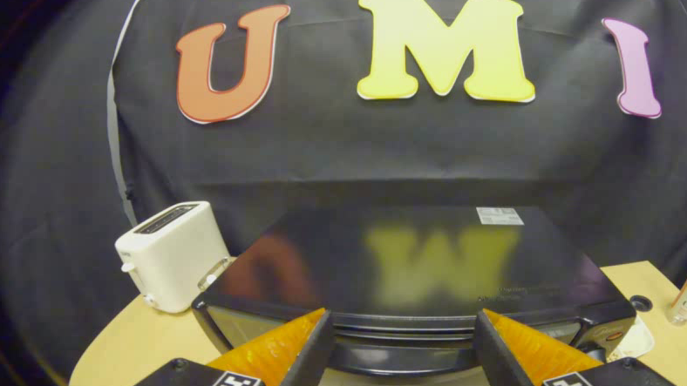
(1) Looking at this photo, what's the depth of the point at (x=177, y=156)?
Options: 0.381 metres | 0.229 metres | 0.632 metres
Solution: 0.632 metres
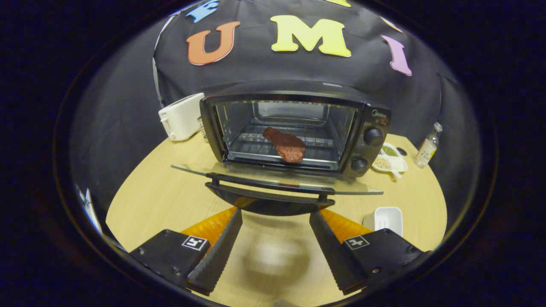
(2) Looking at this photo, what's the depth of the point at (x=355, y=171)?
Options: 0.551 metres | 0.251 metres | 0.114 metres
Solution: 0.251 metres
